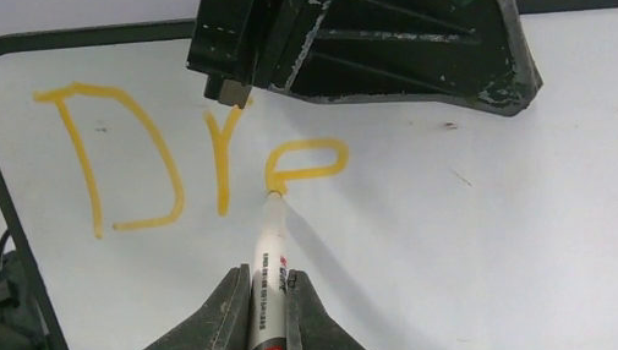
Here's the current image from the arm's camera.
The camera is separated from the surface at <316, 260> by 19.1 cm.
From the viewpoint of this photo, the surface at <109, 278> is 20.3 cm away.
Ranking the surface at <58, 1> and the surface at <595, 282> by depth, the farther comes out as the surface at <58, 1>.
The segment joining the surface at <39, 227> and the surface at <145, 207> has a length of 4.4 cm.
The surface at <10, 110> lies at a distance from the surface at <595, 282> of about 21.3 cm.
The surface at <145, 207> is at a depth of 18.8 cm.
